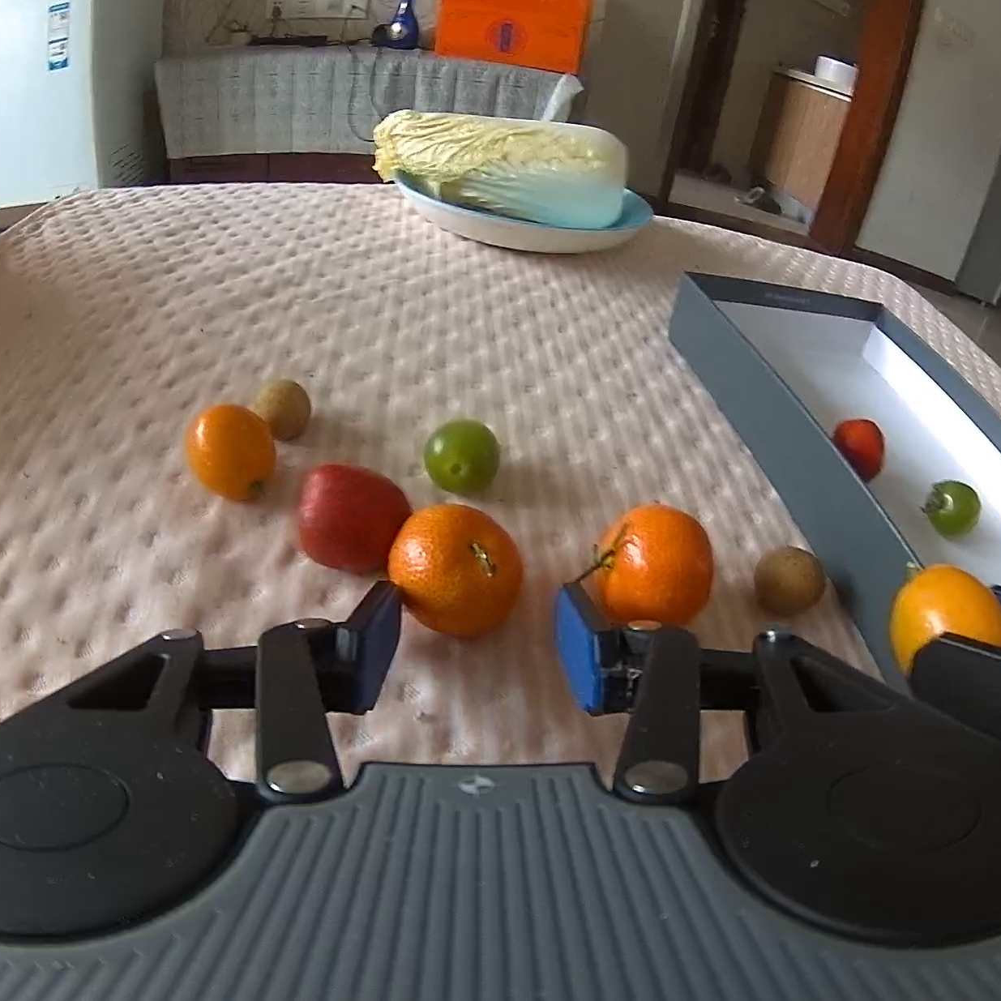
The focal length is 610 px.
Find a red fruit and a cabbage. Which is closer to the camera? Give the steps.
Red fruit: pixel (352, 512), depth ≈ 17.2 cm
Cabbage: pixel (519, 168), depth ≈ 40.0 cm
Comparison: 17.2 < 40.0
Closer to the camera: red fruit
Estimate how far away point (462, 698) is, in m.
0.16
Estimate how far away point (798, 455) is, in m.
0.22
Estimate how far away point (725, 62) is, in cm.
269.3
